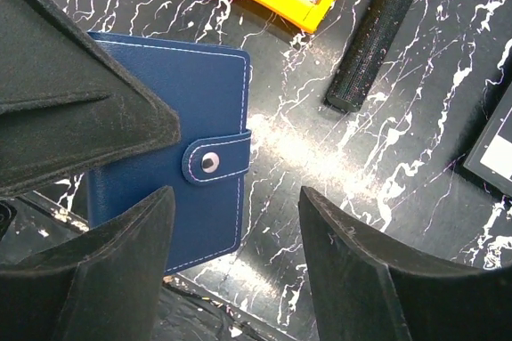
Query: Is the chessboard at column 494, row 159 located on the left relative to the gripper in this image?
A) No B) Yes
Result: A
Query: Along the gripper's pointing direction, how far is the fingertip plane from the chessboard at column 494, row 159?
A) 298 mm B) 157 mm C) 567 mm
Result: B
